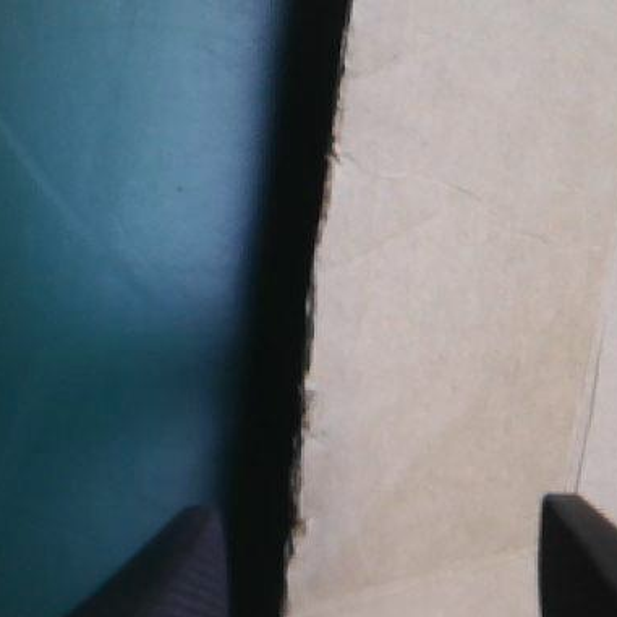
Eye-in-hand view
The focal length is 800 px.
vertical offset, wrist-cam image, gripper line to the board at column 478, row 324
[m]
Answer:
up 0.005 m
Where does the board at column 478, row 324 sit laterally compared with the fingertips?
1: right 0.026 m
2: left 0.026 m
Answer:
1
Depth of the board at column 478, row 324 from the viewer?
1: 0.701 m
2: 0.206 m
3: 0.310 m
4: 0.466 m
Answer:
2
